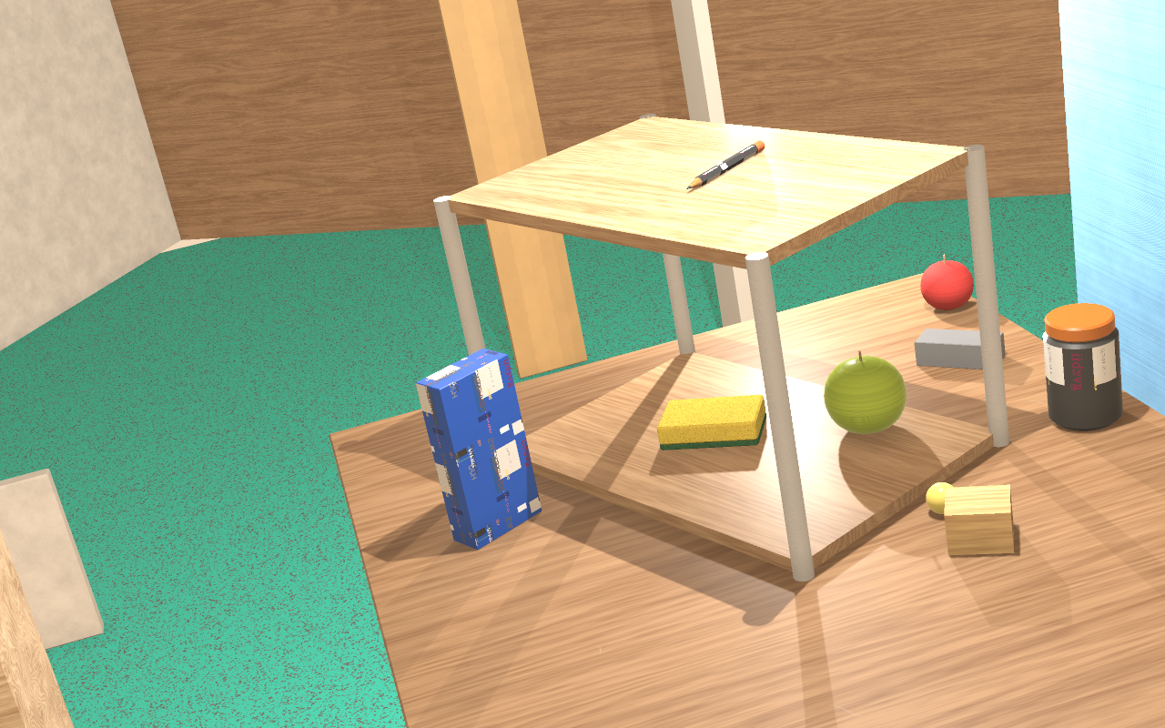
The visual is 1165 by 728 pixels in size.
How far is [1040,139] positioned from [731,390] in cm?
323.7

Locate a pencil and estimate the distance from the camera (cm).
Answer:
(727, 165), 149.3 cm

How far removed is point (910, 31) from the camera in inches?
183.63

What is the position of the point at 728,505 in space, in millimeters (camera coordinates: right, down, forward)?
(140, 135, 1494)

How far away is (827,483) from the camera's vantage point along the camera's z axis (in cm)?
149.8

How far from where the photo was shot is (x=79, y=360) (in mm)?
4946

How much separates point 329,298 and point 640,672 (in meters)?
3.896

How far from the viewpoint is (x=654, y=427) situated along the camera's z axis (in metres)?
1.684

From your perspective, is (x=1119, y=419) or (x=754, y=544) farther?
(x=1119, y=419)

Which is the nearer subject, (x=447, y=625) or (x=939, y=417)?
(x=447, y=625)

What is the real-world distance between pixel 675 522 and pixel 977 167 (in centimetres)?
43.3

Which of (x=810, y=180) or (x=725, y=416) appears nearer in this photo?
(x=810, y=180)

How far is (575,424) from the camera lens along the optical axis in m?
1.727

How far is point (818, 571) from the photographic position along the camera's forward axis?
138.3 cm

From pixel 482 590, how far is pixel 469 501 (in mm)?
96

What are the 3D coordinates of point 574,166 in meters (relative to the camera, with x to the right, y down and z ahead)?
(-0.008, -0.204, 1.615)

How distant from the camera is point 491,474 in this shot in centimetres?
152.6

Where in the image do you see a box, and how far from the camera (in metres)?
(480, 447), 1.511 metres

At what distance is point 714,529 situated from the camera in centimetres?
145.8
